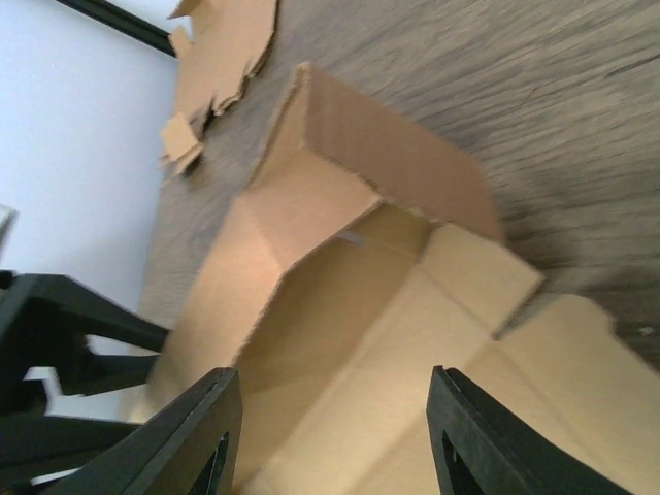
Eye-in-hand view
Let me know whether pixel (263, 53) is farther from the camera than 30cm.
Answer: yes
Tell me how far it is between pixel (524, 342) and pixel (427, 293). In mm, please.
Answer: 53mm
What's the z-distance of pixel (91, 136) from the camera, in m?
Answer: 0.706m
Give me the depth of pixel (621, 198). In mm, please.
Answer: 149mm
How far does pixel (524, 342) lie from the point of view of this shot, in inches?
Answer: 6.5in
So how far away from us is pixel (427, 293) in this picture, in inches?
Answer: 8.1in
